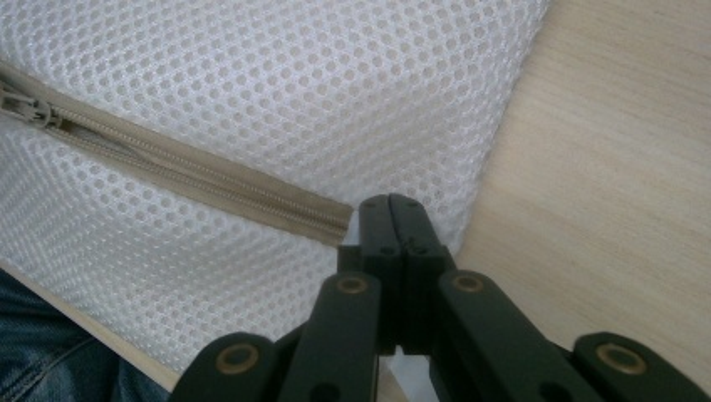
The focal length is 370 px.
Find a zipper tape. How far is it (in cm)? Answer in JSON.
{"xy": [208, 180], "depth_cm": 12.1}
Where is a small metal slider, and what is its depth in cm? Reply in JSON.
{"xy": [20, 106], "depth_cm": 13.2}
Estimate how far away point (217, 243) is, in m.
0.12
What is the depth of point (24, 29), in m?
0.14
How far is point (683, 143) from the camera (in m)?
0.10
